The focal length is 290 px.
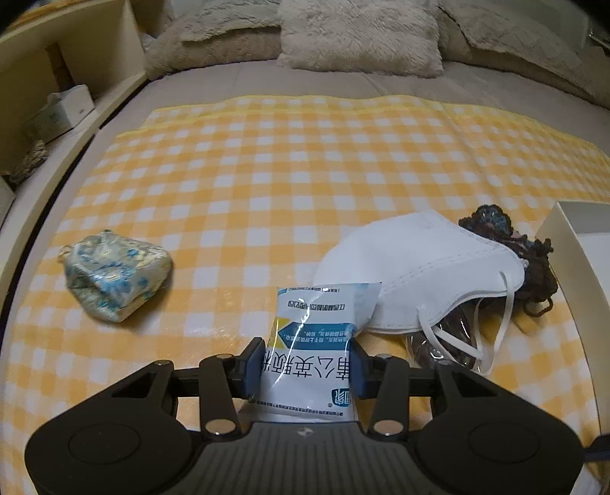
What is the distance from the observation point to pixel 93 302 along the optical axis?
164 mm

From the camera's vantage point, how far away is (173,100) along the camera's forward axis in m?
0.415

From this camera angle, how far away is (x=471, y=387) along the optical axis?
7.6cm

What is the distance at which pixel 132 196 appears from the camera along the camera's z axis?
10.25 inches

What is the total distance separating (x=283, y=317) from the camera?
15.5cm

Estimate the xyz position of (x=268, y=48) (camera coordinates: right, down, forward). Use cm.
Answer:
(-8.5, -54.5, 50.5)

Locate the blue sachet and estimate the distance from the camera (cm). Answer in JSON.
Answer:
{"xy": [316, 342], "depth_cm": 14.1}

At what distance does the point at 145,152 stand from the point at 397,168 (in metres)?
0.316

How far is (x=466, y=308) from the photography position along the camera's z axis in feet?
0.531

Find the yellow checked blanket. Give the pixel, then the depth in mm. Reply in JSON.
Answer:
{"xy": [267, 183], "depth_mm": 268}

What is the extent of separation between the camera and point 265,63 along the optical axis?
0.516 meters

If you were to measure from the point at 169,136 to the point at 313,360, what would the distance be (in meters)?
0.358

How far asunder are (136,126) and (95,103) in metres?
0.284

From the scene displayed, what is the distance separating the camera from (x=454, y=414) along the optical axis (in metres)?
0.061

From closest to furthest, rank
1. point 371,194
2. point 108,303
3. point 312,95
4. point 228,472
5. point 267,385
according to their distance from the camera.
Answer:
point 228,472 → point 267,385 → point 108,303 → point 371,194 → point 312,95

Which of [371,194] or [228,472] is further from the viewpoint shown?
[371,194]

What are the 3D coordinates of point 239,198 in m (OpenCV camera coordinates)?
(-0.061, -0.075, 0.256)

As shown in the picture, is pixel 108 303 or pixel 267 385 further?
pixel 108 303

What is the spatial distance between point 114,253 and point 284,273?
0.418ft
